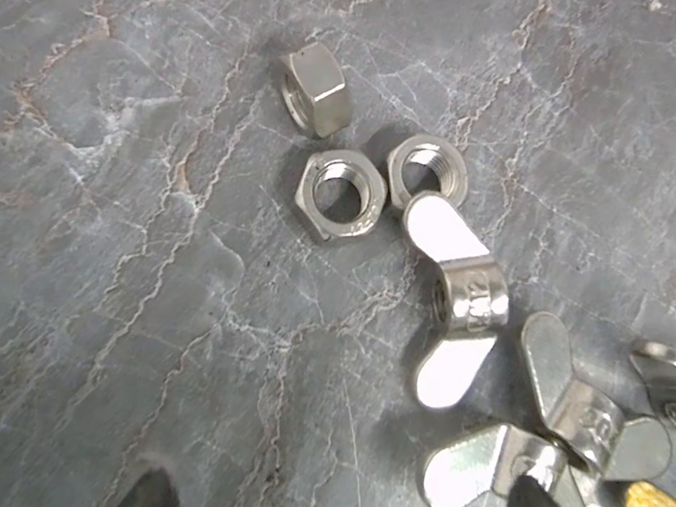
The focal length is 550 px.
Need depth of pixel (206, 182) from the camera. Measure in cm.
It's 15.1cm away.
Pixel (224, 461) — depth? Measure in cm.
Close to 14.2cm.
Please report the distance between the lens and pixel (581, 193). Measure in cm.
Close to 17.1cm.
So is pixel (346, 73) further from the camera than 30cm, would you say?
no
What's the depth of pixel (413, 294) in this frame? Measure in cm.
Roughly 15.7cm from the viewpoint.
How far off is pixel (596, 212) from whoever took this picture? Measure in cm.
17.1cm or so.
